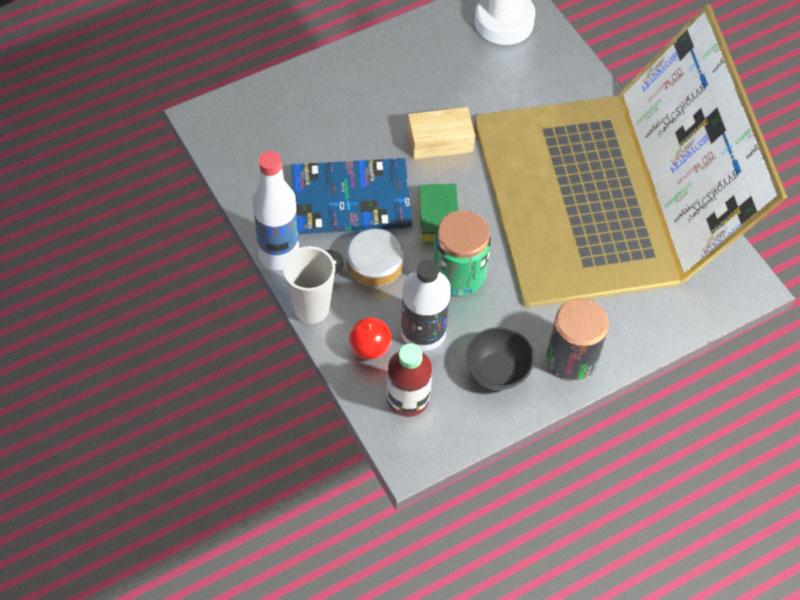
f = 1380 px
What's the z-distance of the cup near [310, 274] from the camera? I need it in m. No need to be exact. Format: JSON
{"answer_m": 2.0}

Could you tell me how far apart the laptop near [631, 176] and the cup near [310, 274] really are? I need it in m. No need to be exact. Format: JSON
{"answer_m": 0.5}

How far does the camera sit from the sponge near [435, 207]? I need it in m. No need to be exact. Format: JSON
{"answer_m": 2.1}

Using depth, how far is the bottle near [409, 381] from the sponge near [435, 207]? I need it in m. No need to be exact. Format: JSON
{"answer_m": 0.3}

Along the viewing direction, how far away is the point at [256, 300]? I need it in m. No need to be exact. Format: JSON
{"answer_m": 3.1}

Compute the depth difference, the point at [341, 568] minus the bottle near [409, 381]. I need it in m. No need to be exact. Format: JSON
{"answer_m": 0.9}

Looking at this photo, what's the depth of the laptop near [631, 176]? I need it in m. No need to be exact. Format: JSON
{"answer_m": 2.1}

